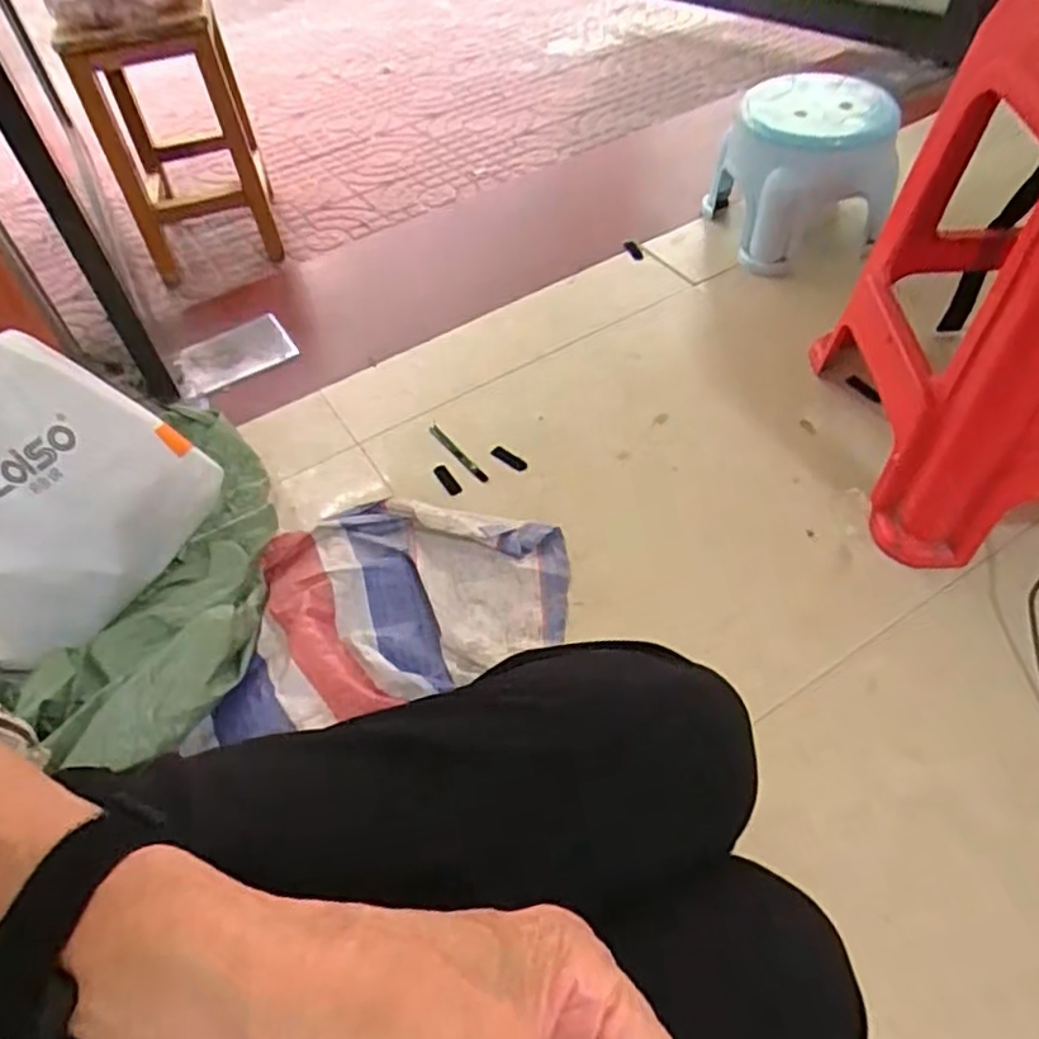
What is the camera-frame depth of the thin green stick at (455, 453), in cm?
103.3
